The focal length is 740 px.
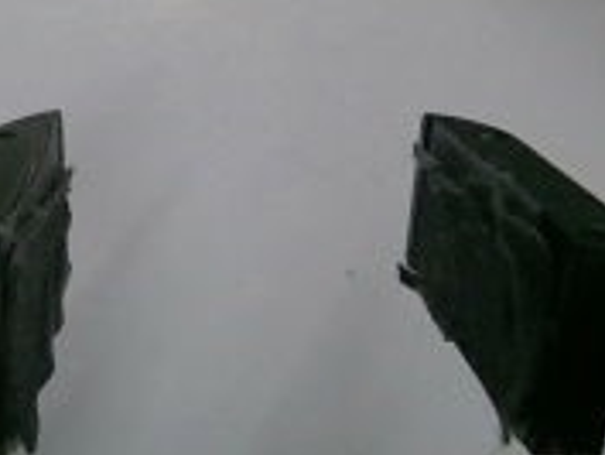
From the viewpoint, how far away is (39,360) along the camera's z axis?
0.085 m

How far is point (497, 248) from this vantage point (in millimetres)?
91

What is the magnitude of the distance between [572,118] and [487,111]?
0.095 ft

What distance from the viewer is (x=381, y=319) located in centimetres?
18.0

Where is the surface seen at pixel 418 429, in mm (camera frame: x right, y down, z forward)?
(24, 44, 174)

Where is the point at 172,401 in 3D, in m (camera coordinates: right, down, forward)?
(-0.027, 0.035, 0.152)

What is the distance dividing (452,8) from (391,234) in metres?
0.080

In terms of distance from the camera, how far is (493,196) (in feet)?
0.305

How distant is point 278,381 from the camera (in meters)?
0.164

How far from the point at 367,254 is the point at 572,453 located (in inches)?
3.88

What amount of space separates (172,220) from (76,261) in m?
0.024

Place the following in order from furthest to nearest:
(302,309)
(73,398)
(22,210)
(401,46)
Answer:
(401,46) > (302,309) > (73,398) > (22,210)

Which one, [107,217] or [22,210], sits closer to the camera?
[22,210]

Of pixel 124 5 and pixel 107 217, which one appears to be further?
pixel 124 5

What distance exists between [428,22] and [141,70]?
9.0 centimetres

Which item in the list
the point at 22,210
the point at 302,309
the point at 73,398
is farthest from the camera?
the point at 302,309

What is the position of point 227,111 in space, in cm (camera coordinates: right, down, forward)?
(-1.9, -2.9, 18.2)

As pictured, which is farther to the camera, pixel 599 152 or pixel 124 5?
pixel 599 152

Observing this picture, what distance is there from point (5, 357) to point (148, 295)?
8.5cm

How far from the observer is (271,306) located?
0.554ft

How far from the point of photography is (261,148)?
0.182 m

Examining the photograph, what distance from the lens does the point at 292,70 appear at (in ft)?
0.638

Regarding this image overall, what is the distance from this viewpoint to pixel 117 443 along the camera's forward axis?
0.475ft
